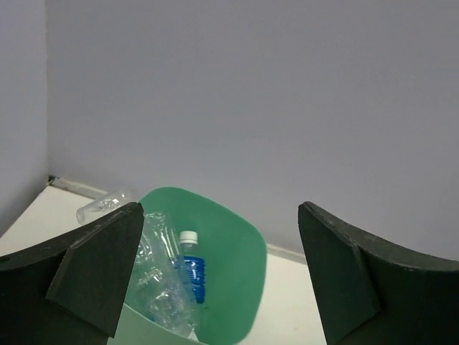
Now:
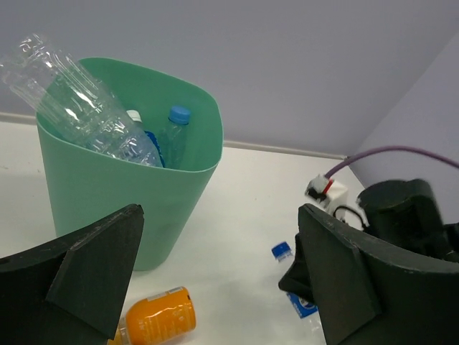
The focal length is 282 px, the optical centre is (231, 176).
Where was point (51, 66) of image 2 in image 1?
hidden
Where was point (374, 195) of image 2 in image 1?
moved
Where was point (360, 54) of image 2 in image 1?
[441, 201]
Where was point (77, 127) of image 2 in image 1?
hidden
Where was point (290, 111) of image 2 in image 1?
hidden
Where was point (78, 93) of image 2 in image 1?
hidden
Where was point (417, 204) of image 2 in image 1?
moved
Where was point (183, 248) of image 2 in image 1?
out of view
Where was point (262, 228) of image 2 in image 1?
out of view
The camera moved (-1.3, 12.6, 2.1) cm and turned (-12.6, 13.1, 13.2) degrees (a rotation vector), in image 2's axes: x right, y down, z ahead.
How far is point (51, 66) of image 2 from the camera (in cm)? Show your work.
Match in image 1: hidden, so can't triangulate
Depth ≈ 26.0 cm
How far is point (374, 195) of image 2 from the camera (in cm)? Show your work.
Match in image 1: it moved, so can't triangulate
Depth ≈ 30.4 cm
